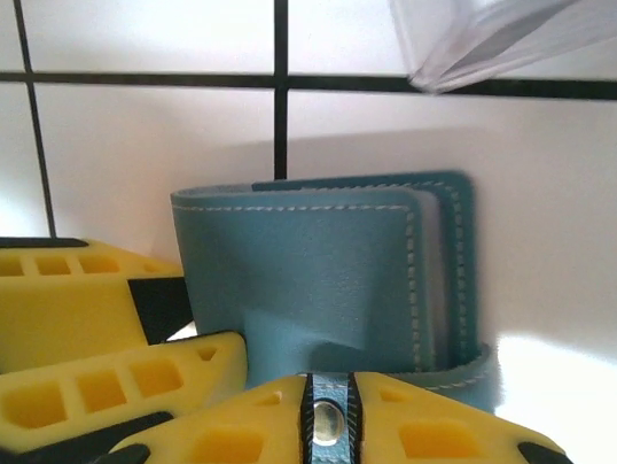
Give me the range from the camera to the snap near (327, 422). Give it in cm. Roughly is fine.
11 centimeters.
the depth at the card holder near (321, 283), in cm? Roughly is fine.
10 centimeters.
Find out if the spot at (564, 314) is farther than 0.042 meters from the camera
Yes.
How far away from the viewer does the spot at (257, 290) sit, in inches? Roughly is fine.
5 inches.
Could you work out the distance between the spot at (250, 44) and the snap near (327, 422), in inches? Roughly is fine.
4 inches.
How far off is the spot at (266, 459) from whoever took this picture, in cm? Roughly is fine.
6 centimeters.
